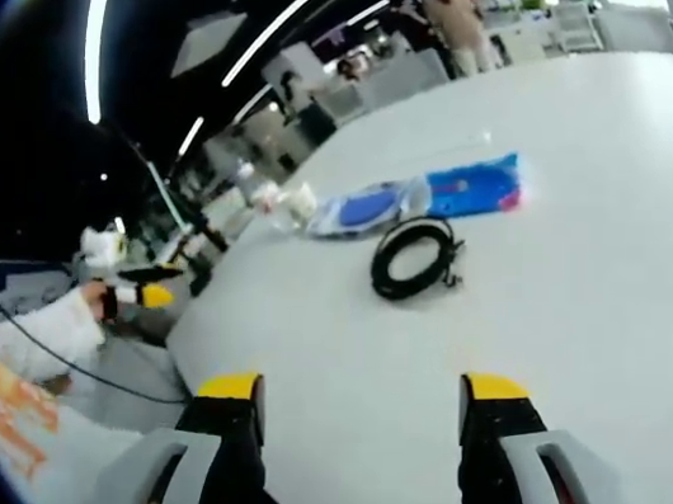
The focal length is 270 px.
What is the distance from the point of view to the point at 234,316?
47.1 centimetres

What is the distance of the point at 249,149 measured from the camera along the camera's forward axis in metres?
4.556

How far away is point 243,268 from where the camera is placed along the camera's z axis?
0.617m

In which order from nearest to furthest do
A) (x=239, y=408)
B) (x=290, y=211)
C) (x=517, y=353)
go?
1. (x=239, y=408)
2. (x=517, y=353)
3. (x=290, y=211)

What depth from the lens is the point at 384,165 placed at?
0.546 metres

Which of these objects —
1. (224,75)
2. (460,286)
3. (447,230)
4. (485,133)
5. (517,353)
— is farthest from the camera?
(224,75)

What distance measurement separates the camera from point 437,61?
2.789 ft

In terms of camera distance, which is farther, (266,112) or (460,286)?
(266,112)

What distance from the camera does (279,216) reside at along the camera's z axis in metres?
0.552

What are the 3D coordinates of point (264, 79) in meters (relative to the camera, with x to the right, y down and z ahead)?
(-1.267, -2.924, 3.783)

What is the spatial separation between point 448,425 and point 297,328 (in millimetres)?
228

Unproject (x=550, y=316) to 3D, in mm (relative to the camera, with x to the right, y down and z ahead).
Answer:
(165, 51, 156)

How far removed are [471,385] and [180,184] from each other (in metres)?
5.579

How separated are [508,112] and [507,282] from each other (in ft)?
1.378

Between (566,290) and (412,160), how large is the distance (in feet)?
1.286

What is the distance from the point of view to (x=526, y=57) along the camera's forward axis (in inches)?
66.41

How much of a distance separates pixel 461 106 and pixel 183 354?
2.939 ft

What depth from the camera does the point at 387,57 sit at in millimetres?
2807

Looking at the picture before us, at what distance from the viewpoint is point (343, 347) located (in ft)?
0.888

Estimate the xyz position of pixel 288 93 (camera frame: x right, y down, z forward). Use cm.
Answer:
(-71.5, -226.9, 334.2)

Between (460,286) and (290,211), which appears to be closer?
(460,286)

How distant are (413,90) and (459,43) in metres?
1.727

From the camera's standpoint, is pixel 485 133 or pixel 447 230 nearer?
pixel 447 230
